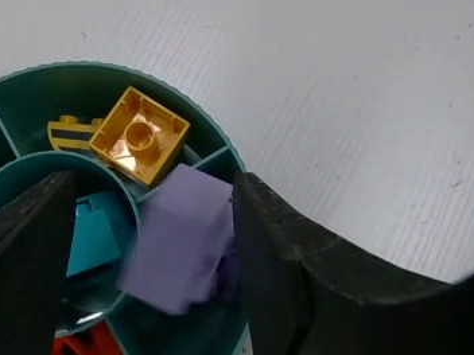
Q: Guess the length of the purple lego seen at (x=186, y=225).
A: 4.9 cm
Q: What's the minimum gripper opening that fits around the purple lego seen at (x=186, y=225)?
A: 3.1 cm
